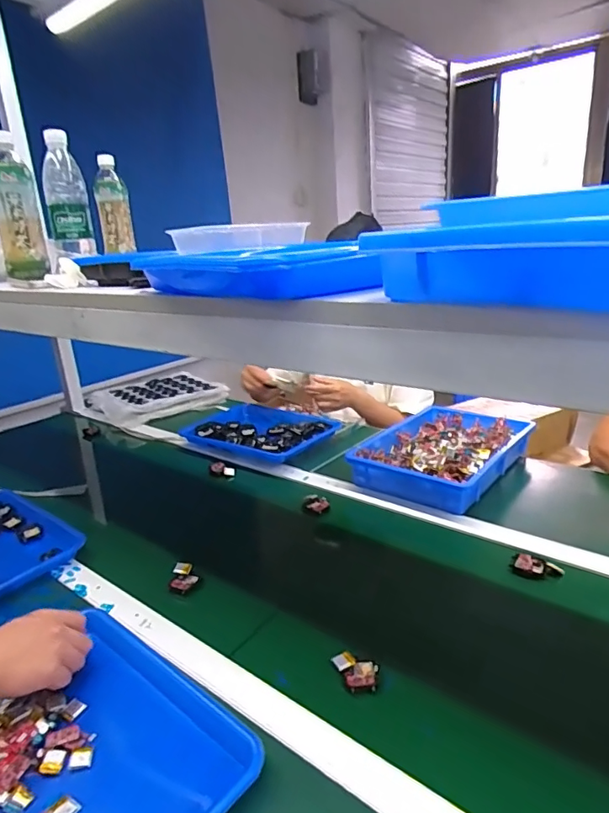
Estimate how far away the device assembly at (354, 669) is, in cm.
56.5
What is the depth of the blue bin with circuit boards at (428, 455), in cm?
103.9
